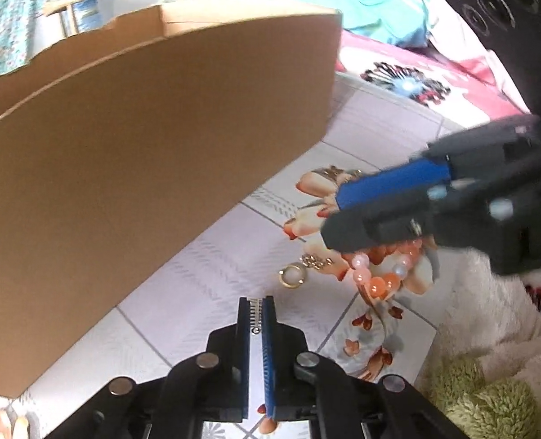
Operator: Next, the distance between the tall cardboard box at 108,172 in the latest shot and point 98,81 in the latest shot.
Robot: 3.4 centimetres.
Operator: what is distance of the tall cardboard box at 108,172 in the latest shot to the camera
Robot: 8.4 centimetres.
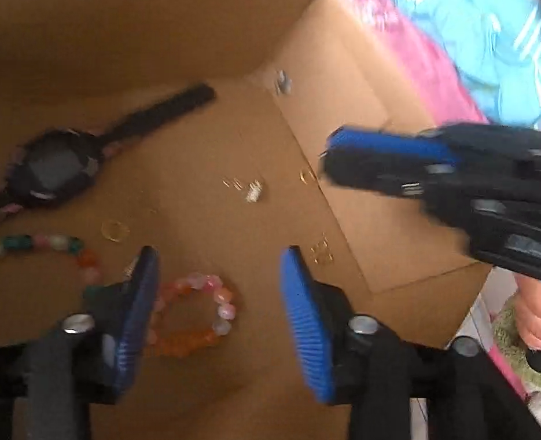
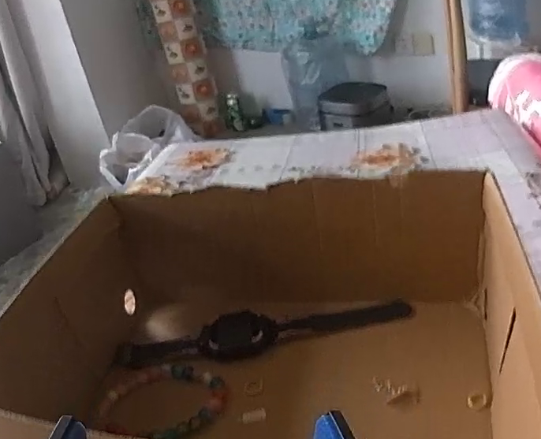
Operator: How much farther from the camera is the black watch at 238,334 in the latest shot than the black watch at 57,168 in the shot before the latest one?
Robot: 17.8 centimetres.
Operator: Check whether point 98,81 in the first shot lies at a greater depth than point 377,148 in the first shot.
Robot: No.
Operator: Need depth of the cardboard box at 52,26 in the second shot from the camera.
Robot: 14.3 centimetres.
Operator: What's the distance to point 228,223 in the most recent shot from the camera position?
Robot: 37.1 centimetres.
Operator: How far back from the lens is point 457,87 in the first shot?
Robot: 31.5 centimetres.
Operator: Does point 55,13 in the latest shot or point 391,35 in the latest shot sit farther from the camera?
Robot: Point 391,35 in the latest shot.
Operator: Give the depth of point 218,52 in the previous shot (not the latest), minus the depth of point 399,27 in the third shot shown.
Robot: -167.7 centimetres.
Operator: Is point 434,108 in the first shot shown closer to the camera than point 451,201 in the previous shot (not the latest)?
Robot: No.
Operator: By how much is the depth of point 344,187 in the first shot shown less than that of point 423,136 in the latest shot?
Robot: 54.3 centimetres.
